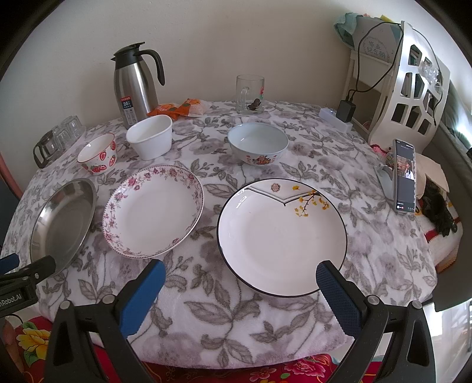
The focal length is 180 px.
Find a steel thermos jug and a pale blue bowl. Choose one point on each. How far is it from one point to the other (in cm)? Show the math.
Steel thermos jug: at (136, 85), depth: about 36.1 cm
Pale blue bowl: at (258, 144), depth: about 35.5 cm
Difference in the image plane: about 39.1 cm
Depth difference = 36.1 - 35.5 = 0.6 cm
Distance = sqrt(difference in the image plane^2 + depth difference^2) = sqrt(39.1^2 + 0.6^2) = 39.1 cm
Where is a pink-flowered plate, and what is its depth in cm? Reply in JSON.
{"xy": [153, 209], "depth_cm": 28.0}
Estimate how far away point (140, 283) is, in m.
0.075
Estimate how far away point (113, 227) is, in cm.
24.8
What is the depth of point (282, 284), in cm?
20.5
